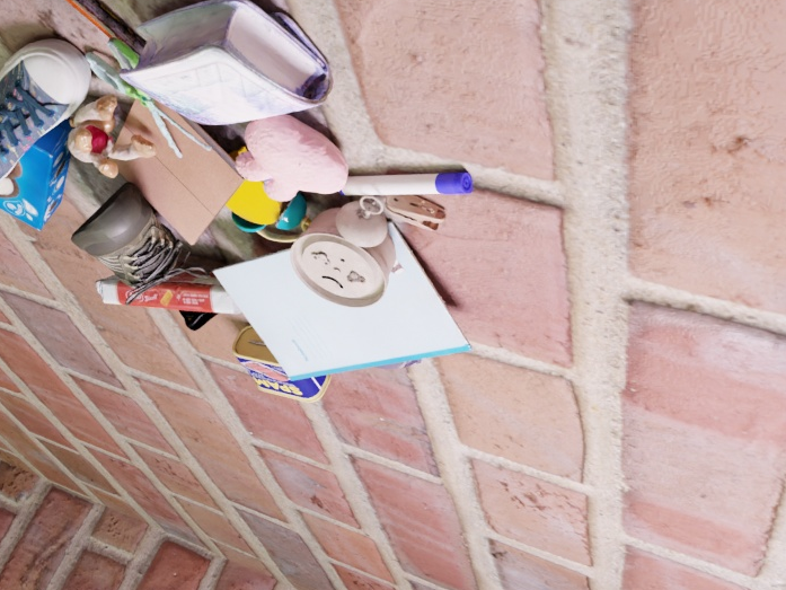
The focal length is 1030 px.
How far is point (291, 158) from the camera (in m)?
0.963
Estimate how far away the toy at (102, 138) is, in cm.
110.9
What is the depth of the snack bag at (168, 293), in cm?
133.6
